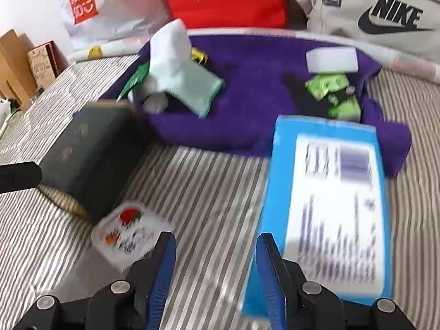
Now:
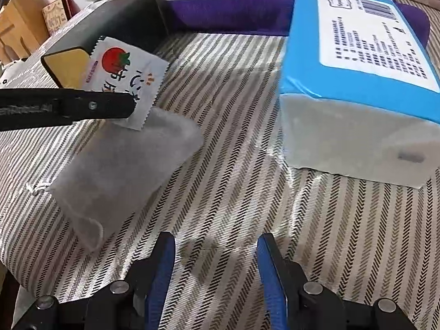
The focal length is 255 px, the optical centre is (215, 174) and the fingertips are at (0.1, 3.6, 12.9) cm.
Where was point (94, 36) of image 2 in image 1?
[80, 178]
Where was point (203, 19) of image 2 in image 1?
[182, 137]
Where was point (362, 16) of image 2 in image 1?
[336, 190]
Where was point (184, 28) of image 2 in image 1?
[164, 140]
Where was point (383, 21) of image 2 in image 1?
[356, 193]
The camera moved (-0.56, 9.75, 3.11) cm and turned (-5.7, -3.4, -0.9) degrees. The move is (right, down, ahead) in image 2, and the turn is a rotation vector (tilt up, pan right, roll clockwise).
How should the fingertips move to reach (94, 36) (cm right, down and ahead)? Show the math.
In image 1: (80, 178)
Lens distortion: too large to triangulate
Estimated depth ≈ 17.4 cm
Right of the camera ≈ -10.2 cm
Down from the camera ≈ -11.6 cm
Offset = (right, down, depth) − fingertips = (-10.2, -11.6, 17.4) − (0.1, 3.6, 12.9) = (-10.3, -15.2, 4.5) cm
Between the fingers? no
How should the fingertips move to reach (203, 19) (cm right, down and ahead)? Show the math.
In image 1: (182, 137)
Lens distortion: too large to triangulate
Estimated depth ≈ 23.2 cm
Right of the camera ≈ -1.3 cm
Down from the camera ≈ -16.3 cm
Offset = (right, down, depth) − fingertips = (-1.3, -16.3, 23.2) − (0.1, 3.6, 12.9) = (-1.4, -19.9, 10.3) cm
Between the fingers? no
